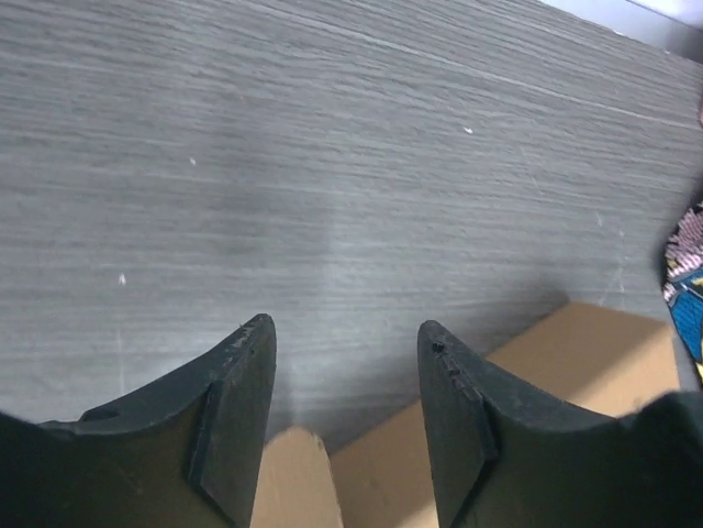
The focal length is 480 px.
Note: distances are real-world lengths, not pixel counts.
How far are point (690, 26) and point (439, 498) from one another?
324mm

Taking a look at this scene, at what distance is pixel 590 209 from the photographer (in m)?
0.274

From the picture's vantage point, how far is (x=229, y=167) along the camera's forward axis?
7.55 inches

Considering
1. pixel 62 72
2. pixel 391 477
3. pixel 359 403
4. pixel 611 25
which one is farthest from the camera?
pixel 611 25

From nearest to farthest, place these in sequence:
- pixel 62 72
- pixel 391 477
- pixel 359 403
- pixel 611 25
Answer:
pixel 62 72 < pixel 391 477 < pixel 359 403 < pixel 611 25

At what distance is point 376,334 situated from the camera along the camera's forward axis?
0.756 feet

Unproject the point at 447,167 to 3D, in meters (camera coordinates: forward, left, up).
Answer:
(0.231, -0.047, 0.047)

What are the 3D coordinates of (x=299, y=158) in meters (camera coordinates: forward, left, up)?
(0.202, 0.022, 0.045)

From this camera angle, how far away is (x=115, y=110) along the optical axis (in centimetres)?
17.3

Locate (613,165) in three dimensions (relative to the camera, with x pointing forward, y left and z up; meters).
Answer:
(0.276, -0.153, 0.057)

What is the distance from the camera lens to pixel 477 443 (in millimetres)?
75

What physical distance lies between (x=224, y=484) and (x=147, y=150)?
0.446 feet

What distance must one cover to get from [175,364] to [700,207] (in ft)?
1.073

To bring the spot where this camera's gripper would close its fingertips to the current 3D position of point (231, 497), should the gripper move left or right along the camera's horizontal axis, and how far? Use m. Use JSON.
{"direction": "left", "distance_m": 0.021}

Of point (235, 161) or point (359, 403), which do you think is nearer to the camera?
point (235, 161)

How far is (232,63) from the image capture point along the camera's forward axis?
18.6 centimetres

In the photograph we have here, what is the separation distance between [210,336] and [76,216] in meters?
0.068

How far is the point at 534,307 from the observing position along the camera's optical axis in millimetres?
268

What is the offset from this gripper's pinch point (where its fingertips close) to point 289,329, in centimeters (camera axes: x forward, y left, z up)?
(6.3, 2.6, -1.0)

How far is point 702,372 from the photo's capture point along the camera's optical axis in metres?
0.343

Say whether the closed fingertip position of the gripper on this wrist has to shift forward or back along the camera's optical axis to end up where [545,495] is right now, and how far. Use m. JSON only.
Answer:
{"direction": "back", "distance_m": 0.095}

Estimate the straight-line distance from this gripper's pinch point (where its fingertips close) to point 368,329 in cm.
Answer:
8.1

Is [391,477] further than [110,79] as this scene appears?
Yes

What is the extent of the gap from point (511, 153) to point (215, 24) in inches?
6.02

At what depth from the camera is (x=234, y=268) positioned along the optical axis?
0.199m
